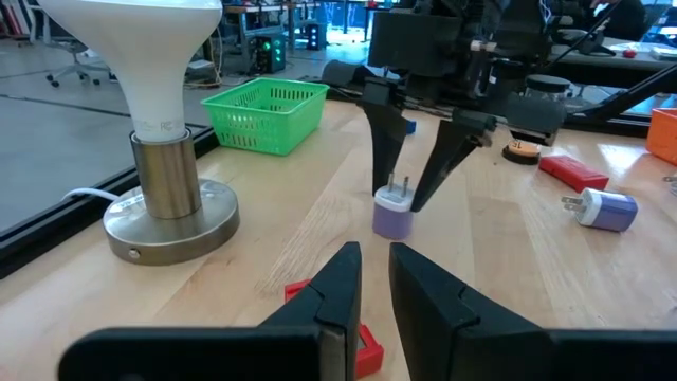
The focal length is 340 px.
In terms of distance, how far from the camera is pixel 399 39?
0.654ft

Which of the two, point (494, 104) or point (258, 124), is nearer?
point (494, 104)

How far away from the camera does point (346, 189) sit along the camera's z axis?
345 millimetres

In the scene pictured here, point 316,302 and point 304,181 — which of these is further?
point 304,181

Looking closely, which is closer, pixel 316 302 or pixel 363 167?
pixel 316 302

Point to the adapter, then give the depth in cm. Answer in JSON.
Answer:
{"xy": [394, 220], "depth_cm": 27.0}

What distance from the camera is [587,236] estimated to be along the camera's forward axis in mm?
292

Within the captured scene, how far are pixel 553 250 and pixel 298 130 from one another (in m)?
0.29

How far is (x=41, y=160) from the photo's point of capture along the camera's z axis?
6.993 ft

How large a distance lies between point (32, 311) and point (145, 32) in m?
0.17

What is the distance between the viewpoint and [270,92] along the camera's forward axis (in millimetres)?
515

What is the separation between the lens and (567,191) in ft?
1.19

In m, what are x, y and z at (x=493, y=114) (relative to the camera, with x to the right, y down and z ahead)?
(0.099, -0.052, 0.221)

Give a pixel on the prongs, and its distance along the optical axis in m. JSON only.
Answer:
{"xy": [399, 187], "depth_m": 0.280}

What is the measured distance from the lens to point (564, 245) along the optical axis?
0.919ft

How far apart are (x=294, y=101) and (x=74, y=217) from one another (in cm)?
32.0

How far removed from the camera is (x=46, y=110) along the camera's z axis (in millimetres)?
2913

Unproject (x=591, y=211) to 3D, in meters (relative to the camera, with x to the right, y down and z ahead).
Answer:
(0.217, 0.014, 0.294)

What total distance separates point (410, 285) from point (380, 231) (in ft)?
0.65
